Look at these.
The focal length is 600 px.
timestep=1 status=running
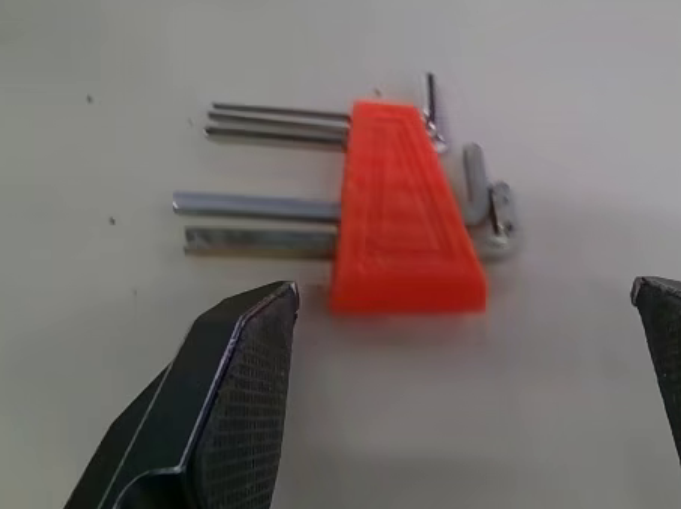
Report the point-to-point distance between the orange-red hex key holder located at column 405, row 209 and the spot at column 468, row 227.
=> 0.8 inches
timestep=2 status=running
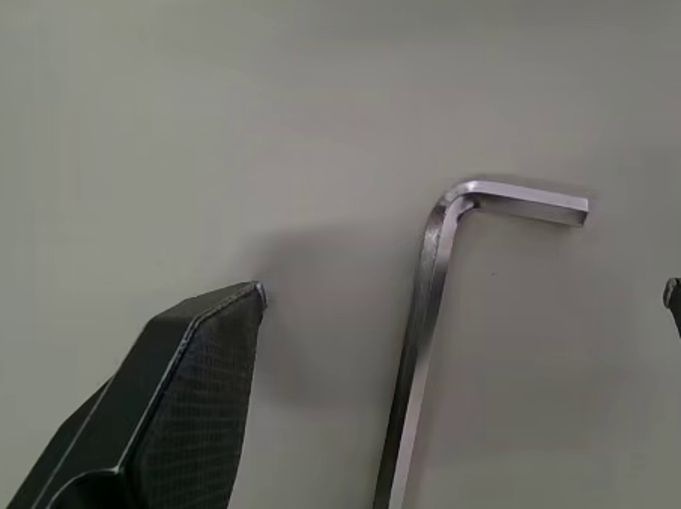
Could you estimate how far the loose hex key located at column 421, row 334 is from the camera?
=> 4.4 inches
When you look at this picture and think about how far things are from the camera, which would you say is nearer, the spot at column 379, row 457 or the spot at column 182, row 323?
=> the spot at column 182, row 323
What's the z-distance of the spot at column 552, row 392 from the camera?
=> 4.3 inches
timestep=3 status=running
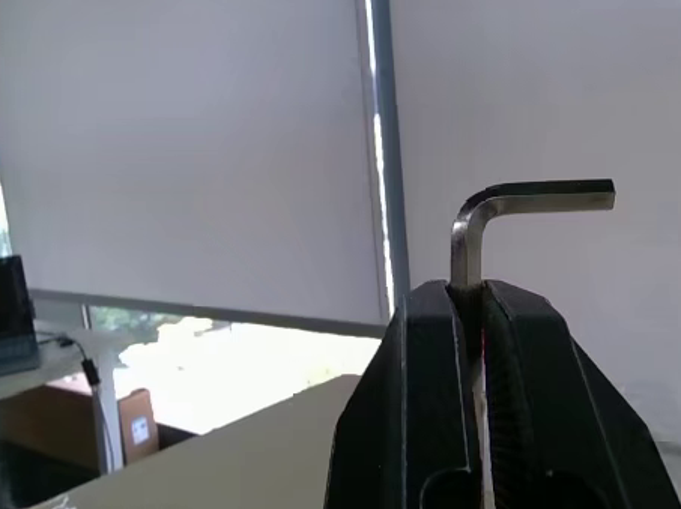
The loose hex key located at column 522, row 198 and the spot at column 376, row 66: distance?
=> 30.1 inches
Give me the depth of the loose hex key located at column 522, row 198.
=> 3.7 inches
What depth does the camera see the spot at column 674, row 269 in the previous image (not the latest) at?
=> 4.3 inches
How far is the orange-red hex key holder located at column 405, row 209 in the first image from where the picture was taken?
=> 4.6 inches
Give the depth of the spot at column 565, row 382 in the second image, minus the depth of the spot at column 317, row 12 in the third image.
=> -29.5 inches
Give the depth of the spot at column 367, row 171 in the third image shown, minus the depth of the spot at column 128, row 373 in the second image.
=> 31.5 inches
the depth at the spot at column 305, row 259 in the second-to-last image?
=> 4.5 inches
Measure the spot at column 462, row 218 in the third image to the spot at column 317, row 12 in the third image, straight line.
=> 32.9 inches
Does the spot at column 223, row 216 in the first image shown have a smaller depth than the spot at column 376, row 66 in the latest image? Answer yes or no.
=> yes
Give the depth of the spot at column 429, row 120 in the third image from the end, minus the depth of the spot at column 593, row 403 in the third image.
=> 2.9 inches
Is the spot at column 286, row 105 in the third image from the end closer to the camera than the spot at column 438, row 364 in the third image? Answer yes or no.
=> no
